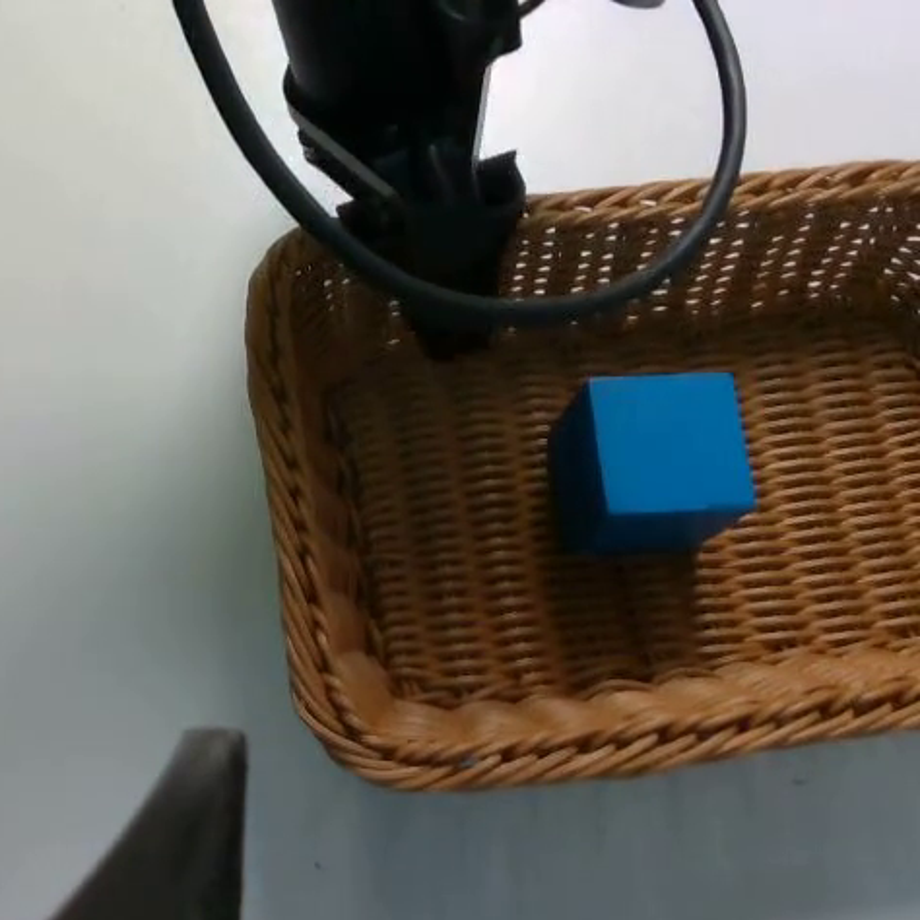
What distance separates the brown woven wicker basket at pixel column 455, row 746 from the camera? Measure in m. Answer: It's roughly 0.354 meters from the lens.
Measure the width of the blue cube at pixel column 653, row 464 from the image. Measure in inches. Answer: roughly 2.7 inches
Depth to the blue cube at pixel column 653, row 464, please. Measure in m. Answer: I'd say 0.393 meters.
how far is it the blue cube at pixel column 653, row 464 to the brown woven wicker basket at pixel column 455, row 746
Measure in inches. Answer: 4.6 inches or so.
